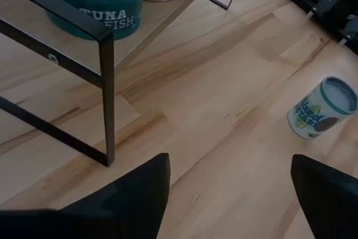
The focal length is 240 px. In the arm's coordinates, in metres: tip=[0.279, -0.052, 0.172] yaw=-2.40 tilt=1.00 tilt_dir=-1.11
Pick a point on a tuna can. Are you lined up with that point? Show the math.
Tuna can: pixel (101, 12)
Going straight down, the gripper lands at: (152, 233)
Gap right in the picture ≈ -0.080 m
Gap up in the picture ≈ 0.093 m
Picture right, in the arm's axes = (cos(yaw), sin(yaw)) = (cos(-2.40), sin(-2.40)) = (-0.737, -0.675)
Picture up, in the arm's axes = (-sin(yaw), cos(yaw)) = (0.675, -0.737)
Move = gap right × picture right + gap up × picture up = -0.080 × (-0.737, -0.675) + 0.093 × (0.675, -0.737) = (0.122, -0.015) m
New position = tip + move = (0.279, -0.052) + (0.122, -0.015) = (0.401, -0.067) m
Length of the move = √(0.122² + (-0.015)²) = 0.123 m
Lined up (within 0.02 m)? 0.123 ≥ 0.02, so no
